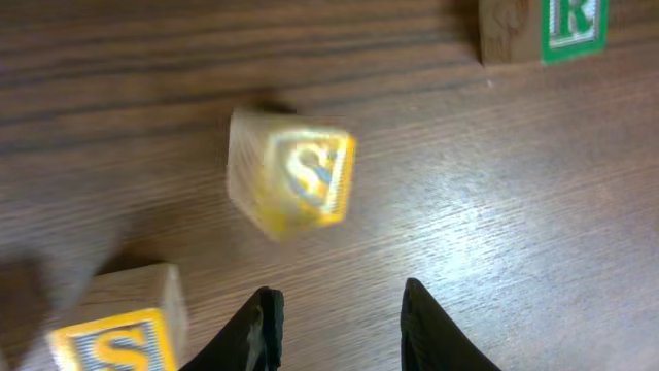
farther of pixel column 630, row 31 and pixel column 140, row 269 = Pixel column 630, row 31.
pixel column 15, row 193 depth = 4.4 inches.
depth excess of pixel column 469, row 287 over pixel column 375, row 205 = 1.1 inches.
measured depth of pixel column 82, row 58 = 4.2 inches.
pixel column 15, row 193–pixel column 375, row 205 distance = 5.2 inches.
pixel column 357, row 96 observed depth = 5.4 inches.
